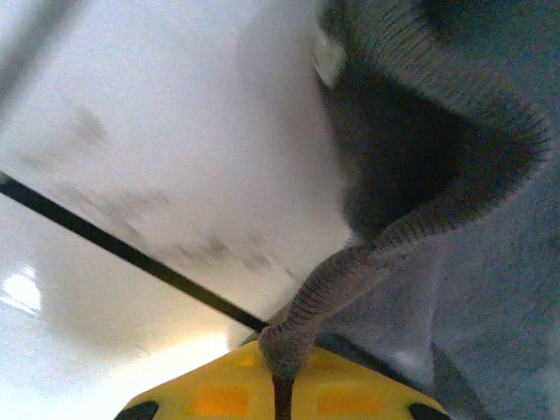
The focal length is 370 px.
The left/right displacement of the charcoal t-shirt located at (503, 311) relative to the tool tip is seven centimetres right.
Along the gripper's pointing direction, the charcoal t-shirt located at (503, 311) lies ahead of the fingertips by three centimetres.
